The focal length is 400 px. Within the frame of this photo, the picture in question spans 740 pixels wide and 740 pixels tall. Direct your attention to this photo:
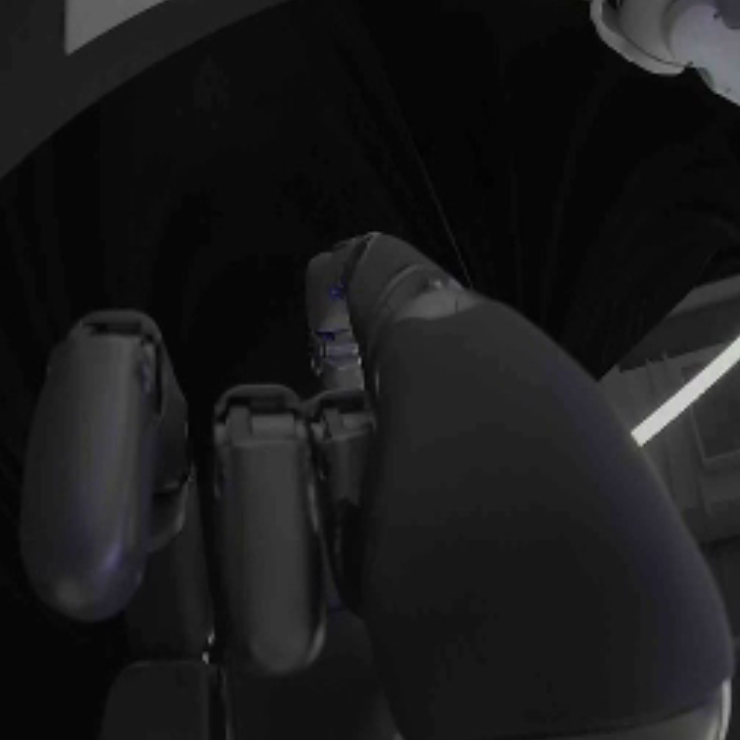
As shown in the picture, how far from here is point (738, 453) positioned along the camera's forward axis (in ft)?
5.21

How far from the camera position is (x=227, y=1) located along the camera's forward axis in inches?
12.89

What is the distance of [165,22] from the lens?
0.28 meters

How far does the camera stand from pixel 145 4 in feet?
0.76

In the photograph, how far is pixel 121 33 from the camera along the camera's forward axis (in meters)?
0.24

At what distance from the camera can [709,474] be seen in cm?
168.1

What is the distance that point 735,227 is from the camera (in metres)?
0.91

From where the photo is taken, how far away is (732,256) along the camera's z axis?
0.98 m
